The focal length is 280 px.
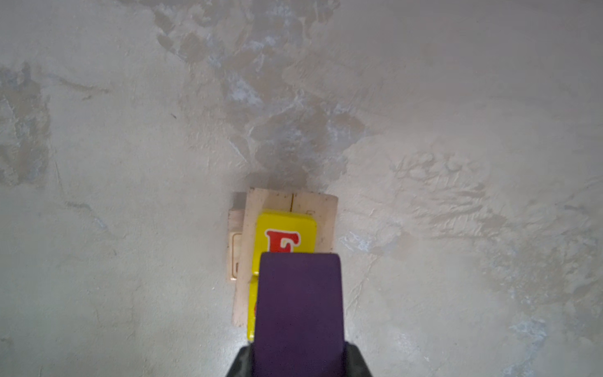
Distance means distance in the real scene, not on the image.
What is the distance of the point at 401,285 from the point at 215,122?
0.598 ft

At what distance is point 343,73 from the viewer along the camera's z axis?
0.205 meters

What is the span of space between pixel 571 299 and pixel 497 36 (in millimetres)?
201

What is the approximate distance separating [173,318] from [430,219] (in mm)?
211

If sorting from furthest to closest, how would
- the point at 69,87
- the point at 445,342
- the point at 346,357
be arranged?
the point at 445,342 > the point at 69,87 > the point at 346,357

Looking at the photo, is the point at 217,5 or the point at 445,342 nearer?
the point at 217,5

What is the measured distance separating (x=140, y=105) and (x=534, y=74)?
0.936 ft

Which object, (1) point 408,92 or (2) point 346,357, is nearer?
(2) point 346,357

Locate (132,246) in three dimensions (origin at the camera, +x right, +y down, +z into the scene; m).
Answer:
(-0.128, 0.041, 0.206)

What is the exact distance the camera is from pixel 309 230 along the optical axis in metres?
0.133

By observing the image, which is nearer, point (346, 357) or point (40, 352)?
point (346, 357)

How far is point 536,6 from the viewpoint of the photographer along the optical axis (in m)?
0.208

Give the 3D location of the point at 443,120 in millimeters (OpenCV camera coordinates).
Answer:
(104, -46, 210)

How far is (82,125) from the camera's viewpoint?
20.0 centimetres

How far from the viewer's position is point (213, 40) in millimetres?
200

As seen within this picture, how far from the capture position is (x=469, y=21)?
207 millimetres

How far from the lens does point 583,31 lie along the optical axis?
211mm

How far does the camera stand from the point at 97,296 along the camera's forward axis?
0.207m

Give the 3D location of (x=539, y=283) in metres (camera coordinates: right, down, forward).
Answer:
(0.189, 0.071, 0.221)

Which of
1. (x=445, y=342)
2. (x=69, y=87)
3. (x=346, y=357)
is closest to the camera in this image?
(x=346, y=357)

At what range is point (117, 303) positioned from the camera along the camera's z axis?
8.17 inches

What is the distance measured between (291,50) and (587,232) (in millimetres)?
263

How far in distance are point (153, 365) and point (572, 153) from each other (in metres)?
0.358
